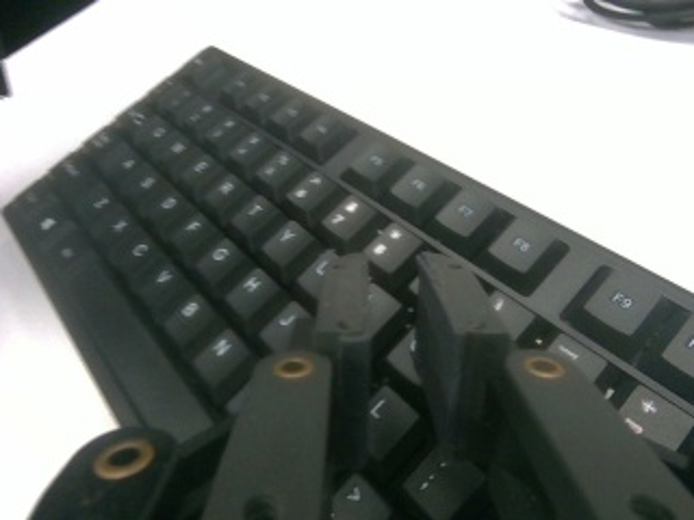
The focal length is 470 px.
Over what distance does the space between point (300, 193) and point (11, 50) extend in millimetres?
344

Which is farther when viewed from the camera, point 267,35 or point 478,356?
point 267,35

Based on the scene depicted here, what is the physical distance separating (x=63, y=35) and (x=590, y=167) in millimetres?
360

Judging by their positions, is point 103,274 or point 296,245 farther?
point 103,274

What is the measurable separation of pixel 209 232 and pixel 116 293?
0.038 metres

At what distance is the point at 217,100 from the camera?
8.26 inches

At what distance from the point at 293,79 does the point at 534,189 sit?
0.135 m

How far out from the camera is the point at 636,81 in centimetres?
18.0

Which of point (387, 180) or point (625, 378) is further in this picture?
point (387, 180)

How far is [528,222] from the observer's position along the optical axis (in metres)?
0.130

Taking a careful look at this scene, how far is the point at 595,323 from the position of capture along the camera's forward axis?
112 mm

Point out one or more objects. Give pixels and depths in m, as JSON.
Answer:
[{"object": "black keyboard", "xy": [217, 217], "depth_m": 0.169}]

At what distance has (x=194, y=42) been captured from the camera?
28.4 centimetres

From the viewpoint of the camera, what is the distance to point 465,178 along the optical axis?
0.148 metres

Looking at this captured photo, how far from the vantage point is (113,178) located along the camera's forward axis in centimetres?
19.6

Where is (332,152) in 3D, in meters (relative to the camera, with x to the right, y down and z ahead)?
(-0.005, -0.039, 0.171)

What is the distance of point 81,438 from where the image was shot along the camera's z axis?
0.510 feet

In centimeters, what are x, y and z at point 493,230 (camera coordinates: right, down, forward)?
(4.2, -0.8, 13.6)
